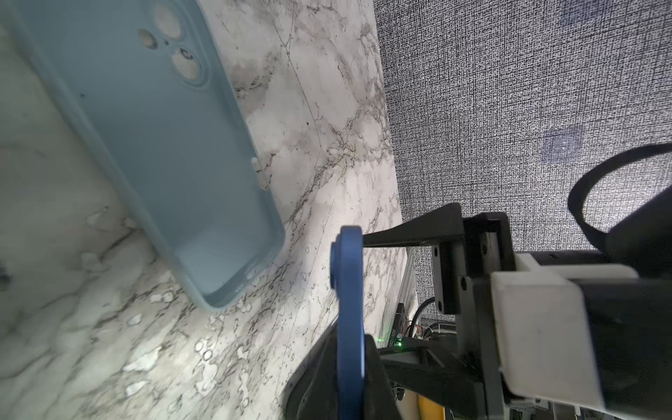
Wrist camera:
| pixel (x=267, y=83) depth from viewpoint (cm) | 18.3 |
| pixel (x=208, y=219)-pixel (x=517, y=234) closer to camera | pixel (x=208, y=219) |
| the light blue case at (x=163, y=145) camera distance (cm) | 11.6 |
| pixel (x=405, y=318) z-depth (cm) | 53.0 |
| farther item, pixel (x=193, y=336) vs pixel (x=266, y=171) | pixel (x=266, y=171) |
